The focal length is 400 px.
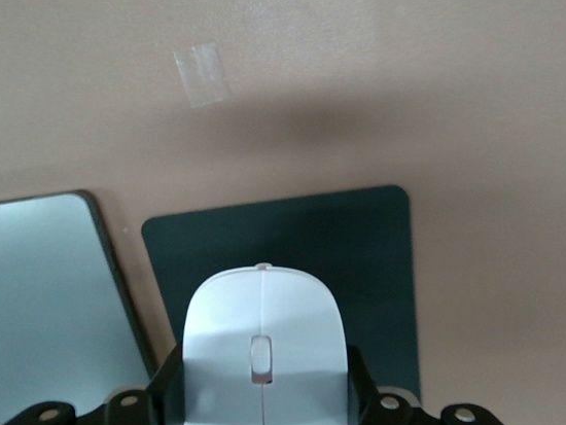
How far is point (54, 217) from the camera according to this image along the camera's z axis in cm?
24.0

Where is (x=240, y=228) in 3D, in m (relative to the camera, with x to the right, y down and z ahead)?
(-0.026, 0.010, 0.243)

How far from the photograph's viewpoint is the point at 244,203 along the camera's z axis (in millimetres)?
238

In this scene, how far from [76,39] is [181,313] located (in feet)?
0.568

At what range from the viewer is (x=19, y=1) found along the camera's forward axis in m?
0.207

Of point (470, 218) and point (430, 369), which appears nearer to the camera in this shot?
point (470, 218)

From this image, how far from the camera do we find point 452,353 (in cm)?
26.5

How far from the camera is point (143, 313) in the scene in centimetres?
26.9

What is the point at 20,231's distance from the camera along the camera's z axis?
0.799 feet

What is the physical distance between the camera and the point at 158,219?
24.5cm

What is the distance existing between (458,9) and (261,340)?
18.2 centimetres

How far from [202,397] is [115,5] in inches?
7.55

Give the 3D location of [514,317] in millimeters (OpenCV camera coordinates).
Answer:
(150, 68, 253)

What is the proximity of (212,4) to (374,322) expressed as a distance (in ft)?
0.687

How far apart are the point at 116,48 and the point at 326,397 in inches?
7.79

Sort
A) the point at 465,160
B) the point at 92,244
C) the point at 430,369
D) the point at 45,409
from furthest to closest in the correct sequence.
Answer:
the point at 430,369
the point at 92,244
the point at 465,160
the point at 45,409

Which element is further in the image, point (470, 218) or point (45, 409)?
point (470, 218)

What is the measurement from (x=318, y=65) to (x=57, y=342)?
244 mm

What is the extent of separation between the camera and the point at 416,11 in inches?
7.72

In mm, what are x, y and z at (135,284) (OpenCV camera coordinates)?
(-96, 47, 262)

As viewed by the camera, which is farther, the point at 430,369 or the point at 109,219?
the point at 430,369

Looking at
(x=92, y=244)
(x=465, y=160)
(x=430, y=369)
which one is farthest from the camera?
(x=430, y=369)

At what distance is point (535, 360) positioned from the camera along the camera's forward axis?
0.263m
